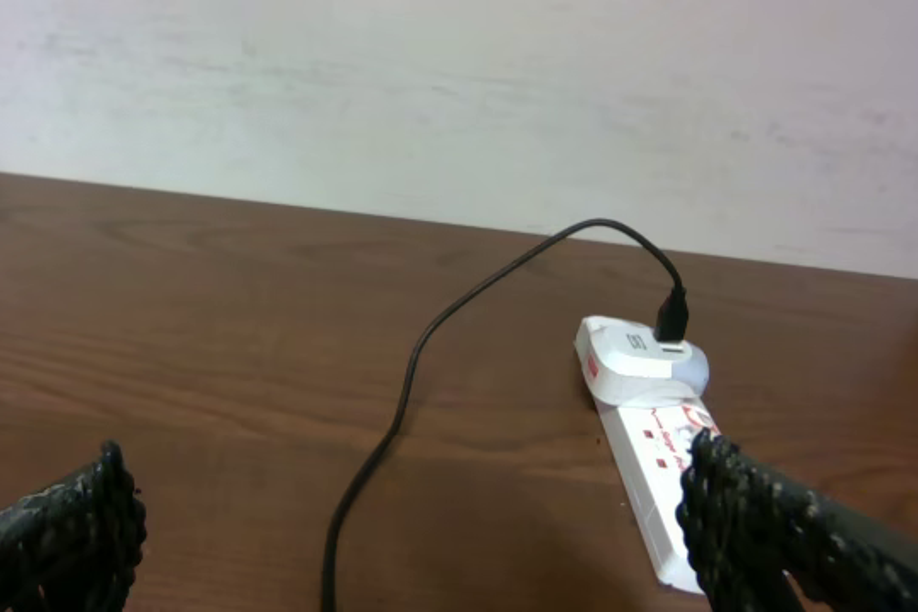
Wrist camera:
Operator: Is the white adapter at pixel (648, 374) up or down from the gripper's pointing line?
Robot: Down.
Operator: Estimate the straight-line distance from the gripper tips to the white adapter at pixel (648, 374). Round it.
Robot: About 27 cm.
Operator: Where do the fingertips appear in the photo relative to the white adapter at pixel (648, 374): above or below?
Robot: Below.
